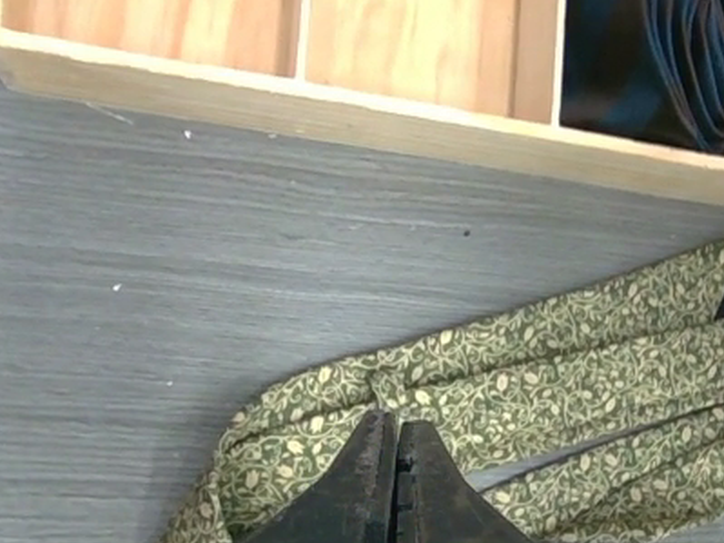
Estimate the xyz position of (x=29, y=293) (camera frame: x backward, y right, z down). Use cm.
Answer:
(-32.5, -13.4, 0.9)

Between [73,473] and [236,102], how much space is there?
0.16m

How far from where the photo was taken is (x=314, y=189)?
35.7 cm

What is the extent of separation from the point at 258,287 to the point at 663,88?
18.9 centimetres

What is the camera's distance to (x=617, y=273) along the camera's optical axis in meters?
0.38

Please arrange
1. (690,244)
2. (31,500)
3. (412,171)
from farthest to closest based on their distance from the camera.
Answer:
(690,244) > (412,171) > (31,500)

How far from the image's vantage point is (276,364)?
341mm

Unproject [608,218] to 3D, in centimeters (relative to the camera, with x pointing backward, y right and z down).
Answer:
(-38.6, 12.3, -2.6)

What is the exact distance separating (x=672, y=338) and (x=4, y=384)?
0.30m

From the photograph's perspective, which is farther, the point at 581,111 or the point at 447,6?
the point at 447,6

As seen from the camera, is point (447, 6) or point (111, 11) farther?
point (447, 6)

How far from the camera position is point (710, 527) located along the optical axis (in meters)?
0.36

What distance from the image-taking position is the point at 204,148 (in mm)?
349

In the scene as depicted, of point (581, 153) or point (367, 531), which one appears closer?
point (367, 531)

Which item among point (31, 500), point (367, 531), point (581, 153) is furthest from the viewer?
point (581, 153)

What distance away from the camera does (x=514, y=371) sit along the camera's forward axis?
36.4 cm

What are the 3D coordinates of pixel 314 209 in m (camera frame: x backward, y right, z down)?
(-0.355, -0.020, -0.027)

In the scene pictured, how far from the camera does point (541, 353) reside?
36.9 cm

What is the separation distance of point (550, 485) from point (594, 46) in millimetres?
198

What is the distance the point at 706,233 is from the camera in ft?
1.30

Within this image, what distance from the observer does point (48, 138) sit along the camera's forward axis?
1.100 feet

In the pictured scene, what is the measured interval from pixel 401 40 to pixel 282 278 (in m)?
0.12

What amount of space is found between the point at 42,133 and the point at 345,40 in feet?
0.45
